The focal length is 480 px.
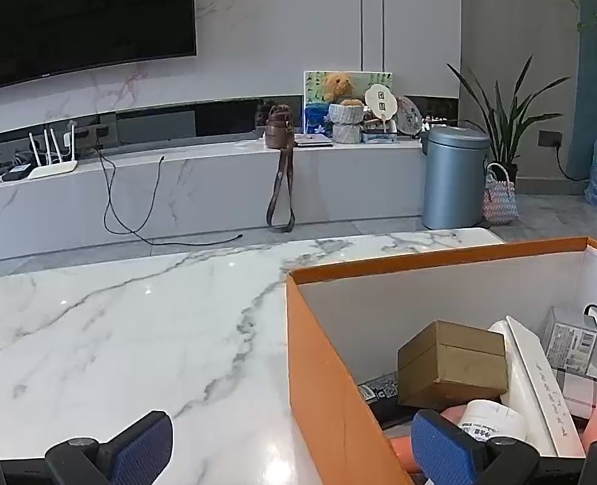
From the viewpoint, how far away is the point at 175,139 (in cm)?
192.4

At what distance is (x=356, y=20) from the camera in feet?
6.123

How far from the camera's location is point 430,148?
1.765 m

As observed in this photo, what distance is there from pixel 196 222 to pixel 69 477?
5.742 ft

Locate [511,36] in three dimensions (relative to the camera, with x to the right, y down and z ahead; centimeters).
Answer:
(102.6, -103.3, 200.8)

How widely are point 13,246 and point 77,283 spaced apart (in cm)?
136.3

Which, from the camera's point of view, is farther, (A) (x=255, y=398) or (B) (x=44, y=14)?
(B) (x=44, y=14)

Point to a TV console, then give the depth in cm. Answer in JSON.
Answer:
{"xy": [98, 199], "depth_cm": 166.1}

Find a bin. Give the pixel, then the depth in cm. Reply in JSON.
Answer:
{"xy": [455, 176], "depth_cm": 171.6}

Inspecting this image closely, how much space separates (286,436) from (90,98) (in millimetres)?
1810

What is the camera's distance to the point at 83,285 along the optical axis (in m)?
0.554

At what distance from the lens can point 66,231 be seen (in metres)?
1.674

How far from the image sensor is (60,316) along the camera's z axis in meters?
0.487

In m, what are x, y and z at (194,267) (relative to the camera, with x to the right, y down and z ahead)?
(-0.131, 0.030, 0.597)

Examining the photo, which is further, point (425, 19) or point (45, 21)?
point (425, 19)

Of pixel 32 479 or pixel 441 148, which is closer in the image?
pixel 32 479

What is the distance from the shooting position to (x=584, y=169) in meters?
2.356

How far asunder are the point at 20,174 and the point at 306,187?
113.7 centimetres

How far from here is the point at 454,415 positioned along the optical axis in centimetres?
28.1

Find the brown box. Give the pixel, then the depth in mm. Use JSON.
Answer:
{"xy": [452, 364], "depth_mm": 281}
